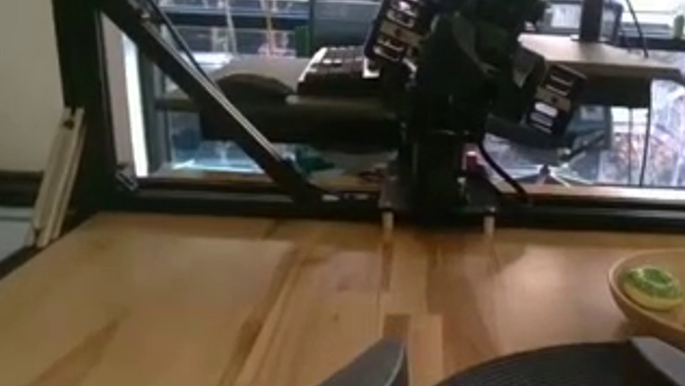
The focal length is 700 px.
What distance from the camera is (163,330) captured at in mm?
531

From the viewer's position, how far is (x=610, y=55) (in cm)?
116.3

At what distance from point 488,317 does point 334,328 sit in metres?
0.121

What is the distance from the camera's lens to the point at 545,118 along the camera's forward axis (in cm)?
58.7

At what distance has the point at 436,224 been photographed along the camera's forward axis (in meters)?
0.741

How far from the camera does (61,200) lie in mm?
725

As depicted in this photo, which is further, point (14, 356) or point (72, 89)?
point (72, 89)

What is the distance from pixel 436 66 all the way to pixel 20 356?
35.9 cm

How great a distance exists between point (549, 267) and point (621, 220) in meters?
0.148

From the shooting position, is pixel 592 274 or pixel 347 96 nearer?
pixel 592 274

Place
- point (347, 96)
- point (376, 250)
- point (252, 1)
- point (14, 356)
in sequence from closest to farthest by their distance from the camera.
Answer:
1. point (14, 356)
2. point (376, 250)
3. point (347, 96)
4. point (252, 1)

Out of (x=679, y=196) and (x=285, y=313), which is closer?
(x=285, y=313)

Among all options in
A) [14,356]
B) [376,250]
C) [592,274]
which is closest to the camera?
[14,356]

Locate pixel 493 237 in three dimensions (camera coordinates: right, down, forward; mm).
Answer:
(159, 46, 722)

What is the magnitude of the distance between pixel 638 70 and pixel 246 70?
0.611 metres

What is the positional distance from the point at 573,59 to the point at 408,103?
1.666 ft

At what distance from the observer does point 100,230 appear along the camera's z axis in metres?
0.739

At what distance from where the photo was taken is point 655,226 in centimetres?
72.0

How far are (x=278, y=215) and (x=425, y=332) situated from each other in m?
0.303

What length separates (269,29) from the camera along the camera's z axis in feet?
11.605

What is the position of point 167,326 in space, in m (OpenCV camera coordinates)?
(-0.125, 0.099, 0.538)

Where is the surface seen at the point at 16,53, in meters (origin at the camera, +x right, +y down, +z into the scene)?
(-0.428, -0.184, 1.042)

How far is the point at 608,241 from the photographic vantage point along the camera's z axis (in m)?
0.705
